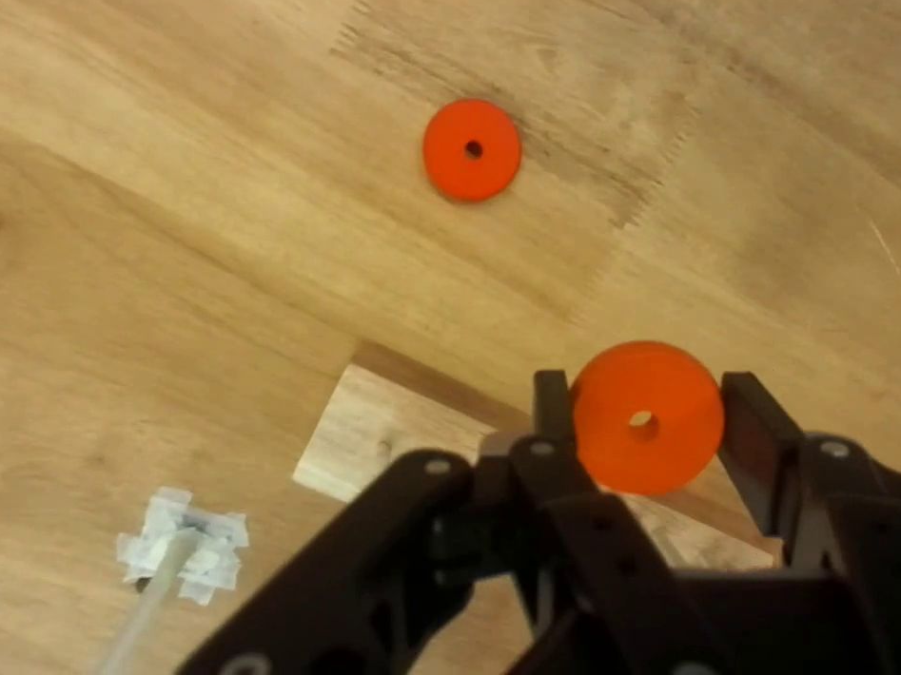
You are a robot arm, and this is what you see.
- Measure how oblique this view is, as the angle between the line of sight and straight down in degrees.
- 14°
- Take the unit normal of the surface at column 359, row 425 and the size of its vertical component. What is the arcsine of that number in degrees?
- 85°
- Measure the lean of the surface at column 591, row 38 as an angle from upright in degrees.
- 90°
